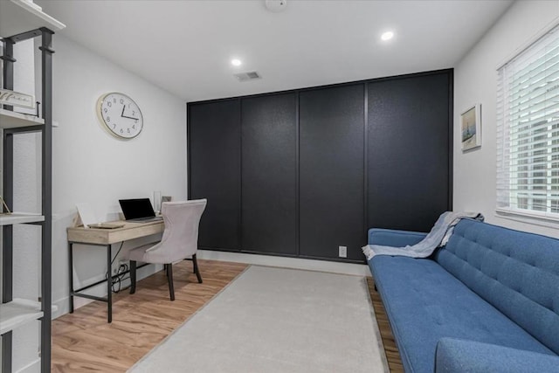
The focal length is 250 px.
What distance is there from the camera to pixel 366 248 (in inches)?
101

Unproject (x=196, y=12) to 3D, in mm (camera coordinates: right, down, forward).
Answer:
(-626, -1305, 1845)

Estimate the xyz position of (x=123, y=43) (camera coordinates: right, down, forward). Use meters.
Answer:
(-1.43, -1.31, 2.25)

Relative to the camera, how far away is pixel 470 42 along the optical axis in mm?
2234

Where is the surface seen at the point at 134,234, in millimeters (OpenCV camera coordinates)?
(-1370, 453, 2314)

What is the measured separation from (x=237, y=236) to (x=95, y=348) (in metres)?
2.03

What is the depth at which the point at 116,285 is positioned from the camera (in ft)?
8.75

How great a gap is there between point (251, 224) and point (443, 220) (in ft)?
7.53

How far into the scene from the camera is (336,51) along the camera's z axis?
2.40 meters

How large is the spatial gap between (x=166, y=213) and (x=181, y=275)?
118 cm

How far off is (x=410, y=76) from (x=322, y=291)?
8.68 feet

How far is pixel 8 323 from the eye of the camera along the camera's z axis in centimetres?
104

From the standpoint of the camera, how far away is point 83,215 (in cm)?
221

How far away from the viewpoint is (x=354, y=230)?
122 inches

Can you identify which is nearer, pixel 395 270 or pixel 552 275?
pixel 552 275

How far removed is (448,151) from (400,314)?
2214 millimetres

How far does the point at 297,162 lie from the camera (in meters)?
3.32

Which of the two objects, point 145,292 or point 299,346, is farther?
point 145,292

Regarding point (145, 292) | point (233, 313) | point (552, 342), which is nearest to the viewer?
point (552, 342)

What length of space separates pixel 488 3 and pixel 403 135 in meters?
1.37

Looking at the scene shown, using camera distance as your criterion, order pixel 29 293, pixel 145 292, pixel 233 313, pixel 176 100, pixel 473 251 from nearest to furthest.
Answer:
pixel 29 293 < pixel 473 251 < pixel 233 313 < pixel 145 292 < pixel 176 100

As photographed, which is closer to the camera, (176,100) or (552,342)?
(552,342)

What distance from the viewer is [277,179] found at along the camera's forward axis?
11.2 ft
